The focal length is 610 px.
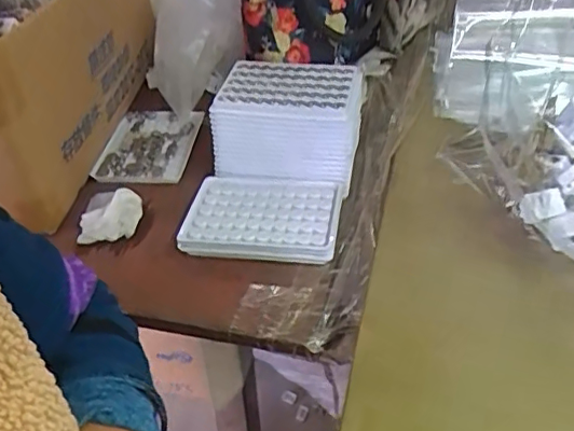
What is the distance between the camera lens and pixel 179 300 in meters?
0.49

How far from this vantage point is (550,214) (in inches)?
15.94

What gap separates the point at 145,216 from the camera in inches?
22.41

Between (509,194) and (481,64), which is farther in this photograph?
(481,64)

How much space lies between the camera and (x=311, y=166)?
0.55 m

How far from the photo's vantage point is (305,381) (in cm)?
116.6

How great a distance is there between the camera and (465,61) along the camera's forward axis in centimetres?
64.4

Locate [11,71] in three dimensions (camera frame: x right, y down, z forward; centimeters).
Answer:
(-21.0, -11.0, 46.6)

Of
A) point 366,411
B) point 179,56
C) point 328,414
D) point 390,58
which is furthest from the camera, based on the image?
point 328,414

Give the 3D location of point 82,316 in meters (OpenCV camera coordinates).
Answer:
(-0.124, 0.061, 0.370)

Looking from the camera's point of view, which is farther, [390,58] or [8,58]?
[390,58]

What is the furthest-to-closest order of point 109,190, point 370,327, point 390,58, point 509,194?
point 390,58 > point 109,190 > point 509,194 > point 370,327

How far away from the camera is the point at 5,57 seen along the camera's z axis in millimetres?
460

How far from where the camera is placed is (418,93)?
1.961 ft

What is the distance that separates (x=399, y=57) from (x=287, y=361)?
0.61 meters

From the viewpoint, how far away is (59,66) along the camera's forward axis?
54.0 cm

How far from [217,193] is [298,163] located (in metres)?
0.08

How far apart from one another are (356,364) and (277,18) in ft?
1.33

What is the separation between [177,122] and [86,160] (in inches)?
4.61

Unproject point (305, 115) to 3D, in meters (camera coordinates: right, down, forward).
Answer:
(0.016, -0.087, 0.533)

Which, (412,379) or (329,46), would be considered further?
(329,46)

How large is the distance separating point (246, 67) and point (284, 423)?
0.82 m

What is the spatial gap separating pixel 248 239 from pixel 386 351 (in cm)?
17.0
